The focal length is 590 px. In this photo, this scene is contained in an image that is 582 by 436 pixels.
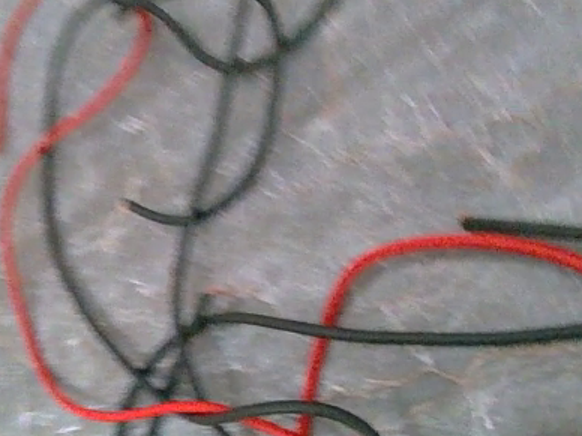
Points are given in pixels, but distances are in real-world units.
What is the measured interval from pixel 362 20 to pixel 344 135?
0.033 meters

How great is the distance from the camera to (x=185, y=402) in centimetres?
16.1

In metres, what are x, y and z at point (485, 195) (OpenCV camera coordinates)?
(0.045, -0.005, 0.141)

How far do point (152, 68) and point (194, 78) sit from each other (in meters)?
0.023

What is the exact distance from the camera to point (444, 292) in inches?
5.55

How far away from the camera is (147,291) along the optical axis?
19.2 cm

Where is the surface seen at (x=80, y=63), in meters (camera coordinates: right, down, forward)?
(-0.086, -0.062, 0.238)

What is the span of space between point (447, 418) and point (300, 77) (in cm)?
10.3

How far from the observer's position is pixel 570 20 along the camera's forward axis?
140 mm

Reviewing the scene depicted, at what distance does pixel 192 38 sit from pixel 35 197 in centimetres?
9.5

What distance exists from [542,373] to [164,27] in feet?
0.551

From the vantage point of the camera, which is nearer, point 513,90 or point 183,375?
point 513,90

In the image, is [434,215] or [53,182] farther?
[53,182]

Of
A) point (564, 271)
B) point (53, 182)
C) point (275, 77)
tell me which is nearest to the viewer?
point (564, 271)

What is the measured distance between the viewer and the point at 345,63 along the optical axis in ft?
0.558

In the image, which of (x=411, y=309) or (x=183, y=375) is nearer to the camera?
(x=411, y=309)

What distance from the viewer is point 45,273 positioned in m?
0.223

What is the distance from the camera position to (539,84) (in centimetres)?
14.1

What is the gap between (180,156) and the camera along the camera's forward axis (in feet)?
0.646

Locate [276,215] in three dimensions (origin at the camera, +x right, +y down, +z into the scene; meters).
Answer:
(-0.004, -0.001, 0.171)

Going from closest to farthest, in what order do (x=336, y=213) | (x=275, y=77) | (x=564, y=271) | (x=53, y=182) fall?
(x=564, y=271)
(x=336, y=213)
(x=275, y=77)
(x=53, y=182)

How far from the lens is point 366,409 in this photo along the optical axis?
145 mm
